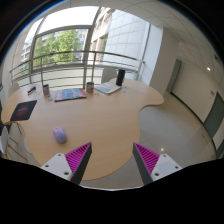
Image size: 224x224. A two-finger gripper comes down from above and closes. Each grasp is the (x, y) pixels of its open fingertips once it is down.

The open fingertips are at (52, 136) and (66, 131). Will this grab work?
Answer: Yes

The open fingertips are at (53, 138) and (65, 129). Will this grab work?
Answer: Yes

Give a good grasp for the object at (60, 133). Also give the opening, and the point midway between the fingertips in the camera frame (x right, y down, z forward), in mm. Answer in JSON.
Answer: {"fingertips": [[53, 138], [67, 132]], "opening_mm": 83, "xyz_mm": [-258, 119, 367]}

